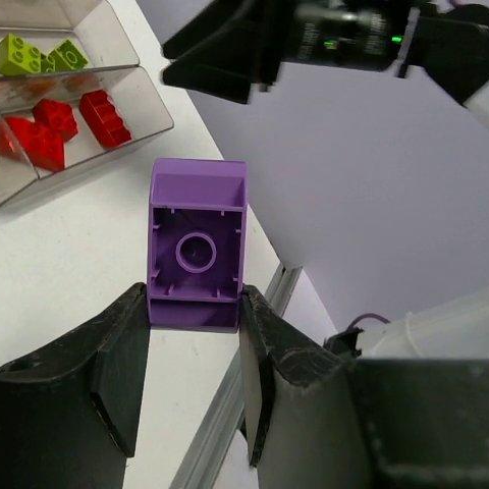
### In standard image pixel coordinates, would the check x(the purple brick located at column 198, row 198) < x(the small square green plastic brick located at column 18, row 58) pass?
no

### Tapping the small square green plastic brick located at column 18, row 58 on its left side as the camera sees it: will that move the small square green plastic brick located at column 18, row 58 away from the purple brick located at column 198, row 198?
no

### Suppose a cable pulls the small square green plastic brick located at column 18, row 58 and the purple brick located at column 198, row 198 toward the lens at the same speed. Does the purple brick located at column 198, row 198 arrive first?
yes

